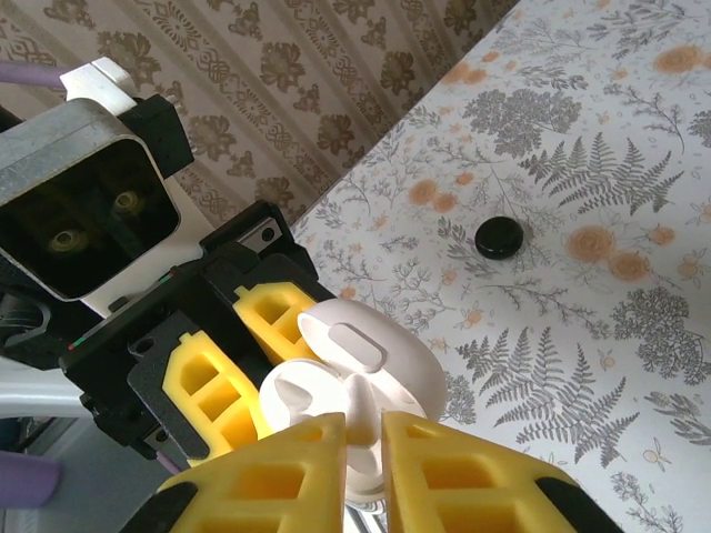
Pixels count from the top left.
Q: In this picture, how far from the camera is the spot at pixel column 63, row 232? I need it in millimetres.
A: 109
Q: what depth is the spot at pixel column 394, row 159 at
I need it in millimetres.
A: 625
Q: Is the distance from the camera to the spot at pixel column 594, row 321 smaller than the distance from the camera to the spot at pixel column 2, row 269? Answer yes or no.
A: no
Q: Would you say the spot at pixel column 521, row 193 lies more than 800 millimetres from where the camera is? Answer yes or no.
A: no
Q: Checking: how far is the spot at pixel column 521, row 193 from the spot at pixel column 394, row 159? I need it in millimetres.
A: 206
